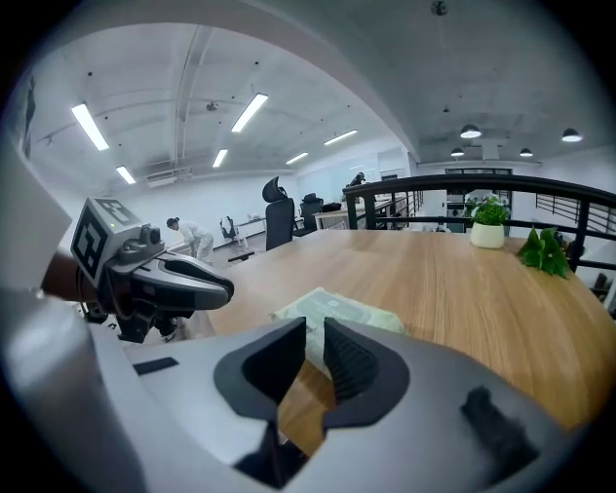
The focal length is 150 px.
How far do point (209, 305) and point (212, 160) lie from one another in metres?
6.536

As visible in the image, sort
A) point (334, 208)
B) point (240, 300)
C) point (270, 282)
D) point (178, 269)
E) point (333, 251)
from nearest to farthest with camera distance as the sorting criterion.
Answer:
point (178, 269) → point (240, 300) → point (270, 282) → point (333, 251) → point (334, 208)

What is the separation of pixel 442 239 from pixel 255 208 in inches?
250.65

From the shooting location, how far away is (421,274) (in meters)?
0.304

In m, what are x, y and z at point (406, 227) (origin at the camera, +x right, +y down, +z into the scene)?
(2.153, -0.416, 2.823)

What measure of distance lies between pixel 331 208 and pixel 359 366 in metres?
2.290

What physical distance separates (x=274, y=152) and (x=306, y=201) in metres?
4.201

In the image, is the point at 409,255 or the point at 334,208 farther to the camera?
the point at 334,208

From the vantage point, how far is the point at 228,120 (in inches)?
115.80

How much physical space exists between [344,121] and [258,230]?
5.121m

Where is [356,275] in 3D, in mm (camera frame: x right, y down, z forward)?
(128, 77, 375)

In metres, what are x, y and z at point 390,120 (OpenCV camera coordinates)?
(1.347, -2.101, 1.784)

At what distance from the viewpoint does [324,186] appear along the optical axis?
5.745m

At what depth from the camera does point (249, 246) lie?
15.636ft

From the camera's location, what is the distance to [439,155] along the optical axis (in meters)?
3.726

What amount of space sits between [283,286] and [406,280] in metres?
0.315

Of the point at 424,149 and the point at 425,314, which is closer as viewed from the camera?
the point at 425,314

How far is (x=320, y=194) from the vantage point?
5.936m

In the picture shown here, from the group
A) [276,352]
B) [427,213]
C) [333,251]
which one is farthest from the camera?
[427,213]

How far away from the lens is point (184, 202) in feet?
14.253

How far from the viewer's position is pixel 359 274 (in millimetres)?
377

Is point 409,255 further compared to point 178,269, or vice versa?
point 409,255

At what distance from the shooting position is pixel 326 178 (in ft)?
18.460
